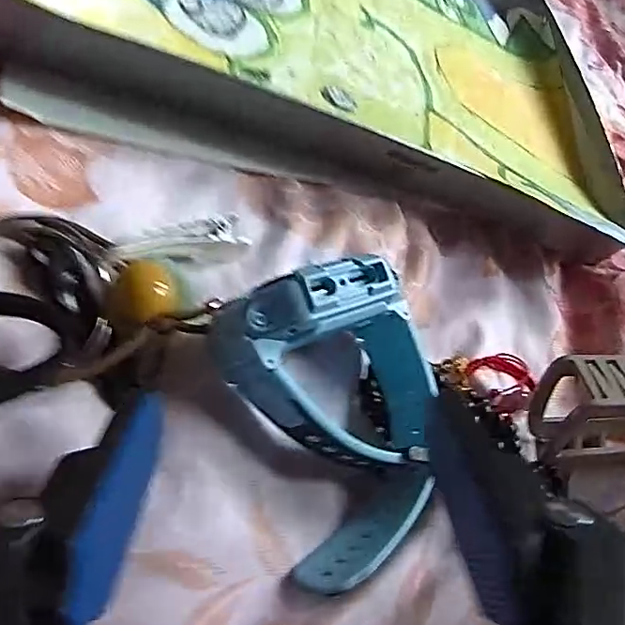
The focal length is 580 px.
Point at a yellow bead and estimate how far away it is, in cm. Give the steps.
Location: (143, 294)
Endpoints: (107, 303), (175, 279)
Span in pixels = √((175 − 107)² + (303 − 279)²) = 72 px
True span ≈ 1.9 cm
Depth = focal length × true span / span in pixels = 580 × 1.9 / 72 = 15.3 cm
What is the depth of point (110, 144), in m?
0.184
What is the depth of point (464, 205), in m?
0.256
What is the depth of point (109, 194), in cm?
17.5
